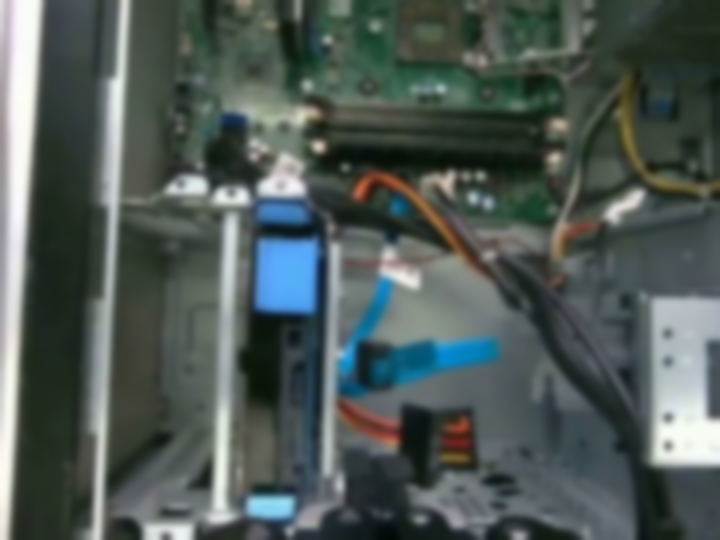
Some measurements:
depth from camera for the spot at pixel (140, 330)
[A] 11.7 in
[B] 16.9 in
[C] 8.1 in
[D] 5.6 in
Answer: A
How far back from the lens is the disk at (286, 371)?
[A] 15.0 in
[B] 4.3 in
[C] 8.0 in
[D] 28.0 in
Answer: C
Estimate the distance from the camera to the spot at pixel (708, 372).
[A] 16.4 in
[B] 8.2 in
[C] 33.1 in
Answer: B
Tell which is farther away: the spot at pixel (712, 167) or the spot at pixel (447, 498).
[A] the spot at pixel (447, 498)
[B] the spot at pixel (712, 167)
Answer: B
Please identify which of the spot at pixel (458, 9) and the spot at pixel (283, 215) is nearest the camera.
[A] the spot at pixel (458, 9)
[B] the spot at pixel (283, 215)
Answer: B
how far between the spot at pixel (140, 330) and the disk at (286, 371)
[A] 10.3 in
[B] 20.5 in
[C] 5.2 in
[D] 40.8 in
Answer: C
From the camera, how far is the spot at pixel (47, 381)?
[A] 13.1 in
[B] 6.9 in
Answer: B
